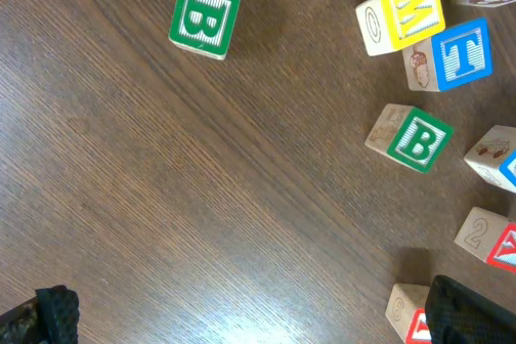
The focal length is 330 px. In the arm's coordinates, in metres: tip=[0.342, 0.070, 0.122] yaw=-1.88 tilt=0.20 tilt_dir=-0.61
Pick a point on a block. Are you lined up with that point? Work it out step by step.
Block: pixel (513, 158)
Where the gripper would land: (229, 183)
Error right in the picture ~ 0.169 m
Error up in the picture ~ 0.023 m
Picture right, in the arm's axes = (cos(yaw), sin(yaw)) = (cos(-1.88), sin(-1.88)) = (-0.304, -0.953)
Picture up, in the arm's axes = (-sin(yaw), cos(yaw)) = (0.953, -0.304)
Move = error right * picture right + error up * picture up = 0.169 * (-0.304, -0.953) + 0.023 * (0.953, -0.304) = (-0.029, -0.168) m
Goal = tip + move = (0.342, 0.070) + (-0.029, -0.168) = (0.313, -0.098) m
Distance to move = sqrt((-0.029)**2 + (-0.168)**2) = 0.170 m
Lined up (within 0.02 m)? 0.170 >= 0.02, so no
